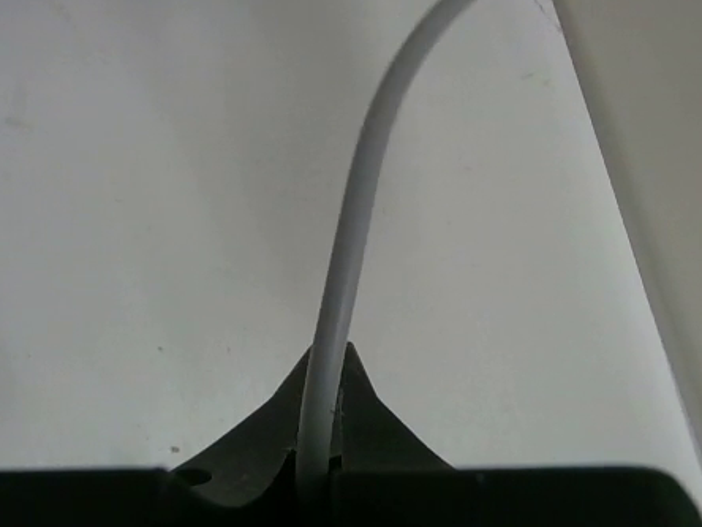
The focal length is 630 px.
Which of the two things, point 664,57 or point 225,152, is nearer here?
point 225,152

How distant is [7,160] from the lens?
0.42 meters

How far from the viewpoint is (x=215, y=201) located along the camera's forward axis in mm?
475

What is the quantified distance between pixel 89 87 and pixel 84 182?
0.07 meters

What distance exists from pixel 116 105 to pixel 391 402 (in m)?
0.31

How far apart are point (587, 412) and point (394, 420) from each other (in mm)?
546

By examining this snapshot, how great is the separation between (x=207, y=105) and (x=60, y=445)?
10.51 inches

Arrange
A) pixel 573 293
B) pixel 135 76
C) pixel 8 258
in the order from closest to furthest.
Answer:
pixel 8 258, pixel 135 76, pixel 573 293

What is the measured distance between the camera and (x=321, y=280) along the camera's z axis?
497 mm

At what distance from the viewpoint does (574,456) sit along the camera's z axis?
567mm

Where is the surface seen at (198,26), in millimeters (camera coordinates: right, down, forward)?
(-120, -187, 496)

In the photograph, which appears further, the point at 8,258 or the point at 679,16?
the point at 679,16

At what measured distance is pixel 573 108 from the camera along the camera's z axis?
25.39 inches

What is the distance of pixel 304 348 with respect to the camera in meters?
0.48

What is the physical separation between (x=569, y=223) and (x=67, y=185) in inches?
17.76

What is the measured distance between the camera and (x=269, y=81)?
20.14 inches

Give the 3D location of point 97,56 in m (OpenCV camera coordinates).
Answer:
(-0.186, -0.152, 0.459)

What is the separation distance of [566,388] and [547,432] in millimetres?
47

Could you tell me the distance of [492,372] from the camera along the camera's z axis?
1.796ft

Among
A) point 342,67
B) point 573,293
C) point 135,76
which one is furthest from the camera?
point 573,293

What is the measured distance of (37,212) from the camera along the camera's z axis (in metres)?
0.42

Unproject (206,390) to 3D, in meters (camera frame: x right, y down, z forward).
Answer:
(-0.104, 0.091, 0.446)

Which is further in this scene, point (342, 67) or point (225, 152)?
point (342, 67)
